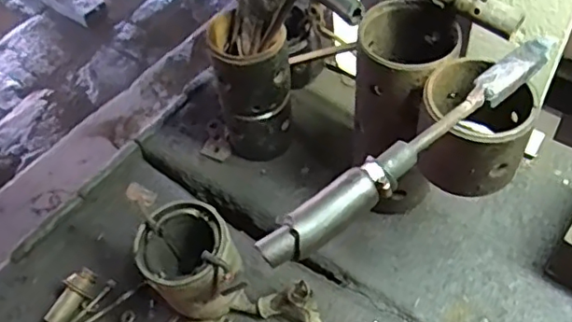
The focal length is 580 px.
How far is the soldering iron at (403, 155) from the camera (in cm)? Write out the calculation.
Edges: (263, 259), (556, 43)
Actual size parallel to the image plane ≈ 26.0 cm
Apparent size = √((556 − 263)² + (259 − 43)²) = 364 px
Distance = focal length × actual size / apparent size = 580 × 26.0 / 364 = 41.4 cm
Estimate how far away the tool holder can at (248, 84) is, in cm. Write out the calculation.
Edges: (233, 10), (250, 159)
Actual size parallel to the image plane ≈ 16.8 cm
Apparent size = √((250 − 233)² + (159 − 10)²) = 150 px
Distance = focal length × actual size / apparent size = 580 × 16.8 / 150 = 65.0 cm
